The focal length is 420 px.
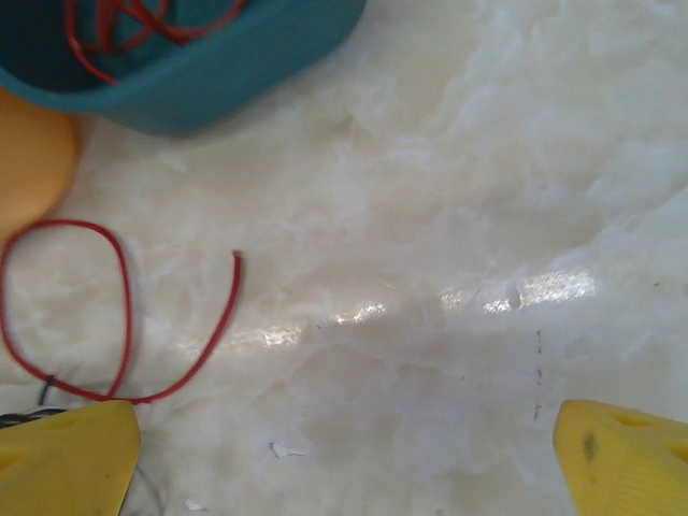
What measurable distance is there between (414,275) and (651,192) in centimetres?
10.6

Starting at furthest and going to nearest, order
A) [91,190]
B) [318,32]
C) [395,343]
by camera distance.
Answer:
[91,190] → [395,343] → [318,32]

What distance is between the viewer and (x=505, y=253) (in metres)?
0.18

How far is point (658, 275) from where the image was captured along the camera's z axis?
17.6 centimetres

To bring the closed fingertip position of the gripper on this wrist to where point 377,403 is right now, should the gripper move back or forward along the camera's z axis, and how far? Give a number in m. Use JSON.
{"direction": "forward", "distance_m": 0.096}

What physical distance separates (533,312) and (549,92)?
97mm

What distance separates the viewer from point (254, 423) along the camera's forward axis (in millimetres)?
197

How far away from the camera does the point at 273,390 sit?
196 millimetres

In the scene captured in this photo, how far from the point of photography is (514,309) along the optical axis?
0.18 metres

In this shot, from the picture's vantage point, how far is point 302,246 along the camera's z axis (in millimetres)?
198

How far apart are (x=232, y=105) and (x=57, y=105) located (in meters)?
0.07

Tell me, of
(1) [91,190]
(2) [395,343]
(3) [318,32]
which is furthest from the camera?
(1) [91,190]

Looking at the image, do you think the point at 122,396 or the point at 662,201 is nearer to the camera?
the point at 662,201

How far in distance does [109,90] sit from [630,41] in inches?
8.37

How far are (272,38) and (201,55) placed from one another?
2.8 cm

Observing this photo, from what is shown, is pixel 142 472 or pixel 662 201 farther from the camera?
pixel 142 472

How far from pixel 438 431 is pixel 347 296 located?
0.07 metres

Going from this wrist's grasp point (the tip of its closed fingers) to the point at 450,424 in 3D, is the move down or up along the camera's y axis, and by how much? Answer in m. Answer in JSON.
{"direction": "down", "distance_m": 0.035}

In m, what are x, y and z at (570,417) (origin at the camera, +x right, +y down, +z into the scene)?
(0.048, 0.033, 0.089)

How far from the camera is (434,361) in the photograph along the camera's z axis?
18.7 cm

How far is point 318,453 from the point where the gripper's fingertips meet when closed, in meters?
0.11

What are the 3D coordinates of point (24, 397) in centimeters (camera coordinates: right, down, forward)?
(-16.4, 6.9, 21.4)

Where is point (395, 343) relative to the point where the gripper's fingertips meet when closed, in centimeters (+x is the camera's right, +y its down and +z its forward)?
(2.2, 0.1, 9.6)

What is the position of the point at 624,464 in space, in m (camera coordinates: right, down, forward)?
(0.049, 0.035, 0.073)

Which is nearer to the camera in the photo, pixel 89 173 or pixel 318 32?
pixel 318 32

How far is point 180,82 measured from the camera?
0.15m

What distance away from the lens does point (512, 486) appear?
0.587ft
